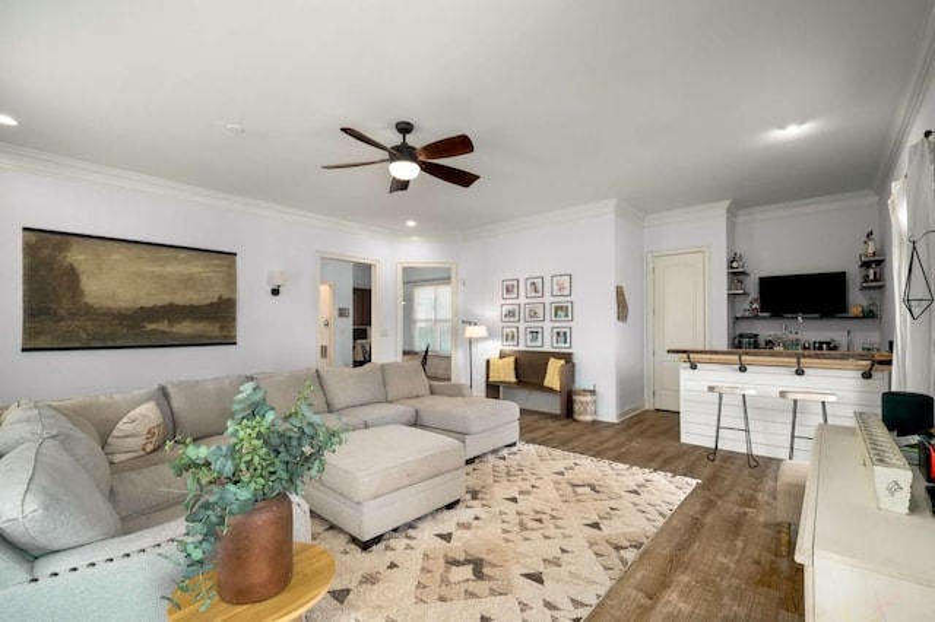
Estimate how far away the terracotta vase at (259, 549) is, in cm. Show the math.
Edge pixels: (256, 504), (256, 603)
Actual size ~ 25.8 cm
Apparent size = 603 - 504 = 99 px
Focal length ~ 430 px
Distance from the camera = focal length * actual size / apparent size = 430 * 25.8 / 99 = 112.1 cm
